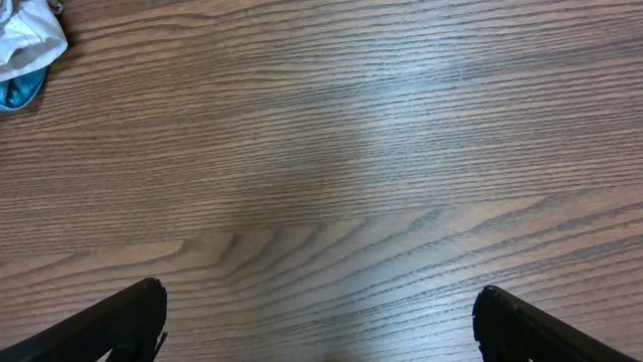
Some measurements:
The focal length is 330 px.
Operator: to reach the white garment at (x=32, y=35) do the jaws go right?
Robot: no
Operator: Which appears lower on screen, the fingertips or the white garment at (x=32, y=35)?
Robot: the fingertips
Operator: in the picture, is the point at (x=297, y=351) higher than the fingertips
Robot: no
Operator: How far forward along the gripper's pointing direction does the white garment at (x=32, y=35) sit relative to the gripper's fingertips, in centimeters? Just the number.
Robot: 14.5
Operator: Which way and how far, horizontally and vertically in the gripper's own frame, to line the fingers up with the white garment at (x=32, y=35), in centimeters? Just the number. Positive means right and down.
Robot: [-17.6, -6.5]
